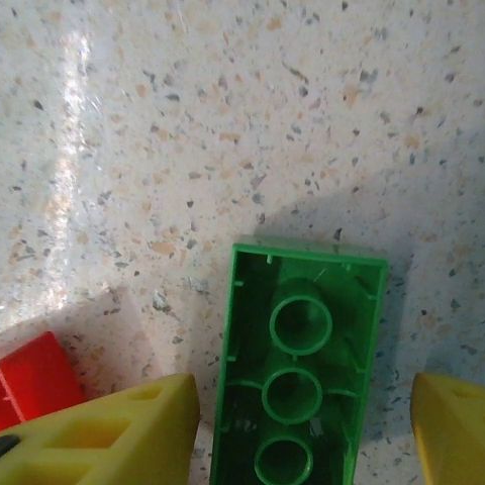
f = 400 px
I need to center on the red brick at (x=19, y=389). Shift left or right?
From what I can see, left.
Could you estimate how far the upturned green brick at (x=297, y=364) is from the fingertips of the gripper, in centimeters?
Close to 1 cm.
